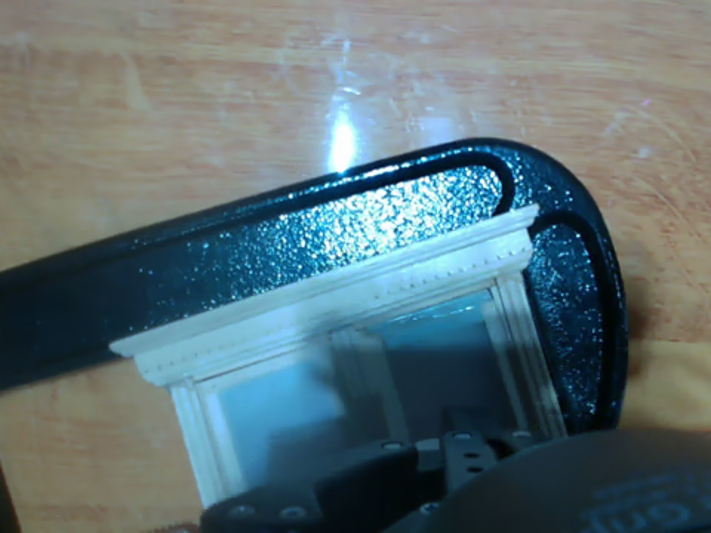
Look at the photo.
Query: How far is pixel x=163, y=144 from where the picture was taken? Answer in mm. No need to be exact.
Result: Approx. 272mm
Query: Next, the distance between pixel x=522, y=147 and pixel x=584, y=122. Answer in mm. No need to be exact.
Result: Approx. 34mm
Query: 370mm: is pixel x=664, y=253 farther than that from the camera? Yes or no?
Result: No
